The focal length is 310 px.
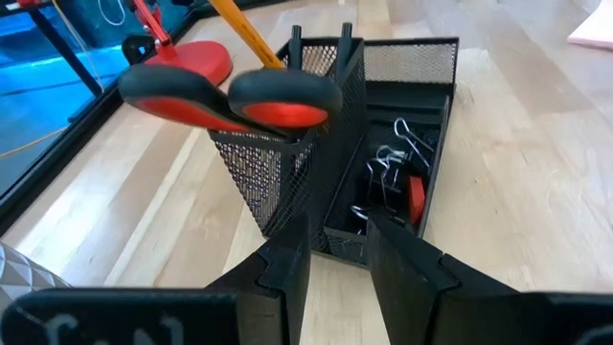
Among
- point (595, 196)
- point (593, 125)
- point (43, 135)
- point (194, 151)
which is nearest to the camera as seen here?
point (595, 196)

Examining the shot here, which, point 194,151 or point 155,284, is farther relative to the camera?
point 194,151

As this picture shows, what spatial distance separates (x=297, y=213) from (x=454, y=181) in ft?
0.397

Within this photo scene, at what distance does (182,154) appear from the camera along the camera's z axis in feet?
1.037

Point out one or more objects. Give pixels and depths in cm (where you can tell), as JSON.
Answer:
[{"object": "red eraser", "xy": [414, 195], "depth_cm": 19.8}, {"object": "orange pencil", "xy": [244, 30]}]

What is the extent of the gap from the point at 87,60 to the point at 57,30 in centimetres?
34.0

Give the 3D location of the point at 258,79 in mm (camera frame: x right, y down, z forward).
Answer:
(-15, -28, 91)

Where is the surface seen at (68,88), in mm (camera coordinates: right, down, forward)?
(-2118, -772, 2698)

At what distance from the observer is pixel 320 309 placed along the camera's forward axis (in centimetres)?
17.8

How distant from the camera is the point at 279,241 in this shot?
0.267ft

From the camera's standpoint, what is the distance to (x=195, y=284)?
20.6 cm

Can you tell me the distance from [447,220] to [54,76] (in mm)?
3742

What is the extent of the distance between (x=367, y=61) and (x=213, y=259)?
9.30 inches

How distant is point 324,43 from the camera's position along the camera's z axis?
203 millimetres

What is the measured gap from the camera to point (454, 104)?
0.281m

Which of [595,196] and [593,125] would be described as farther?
[593,125]

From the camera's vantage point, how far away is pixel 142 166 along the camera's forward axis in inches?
12.48

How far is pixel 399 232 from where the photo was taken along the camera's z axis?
0.286 feet
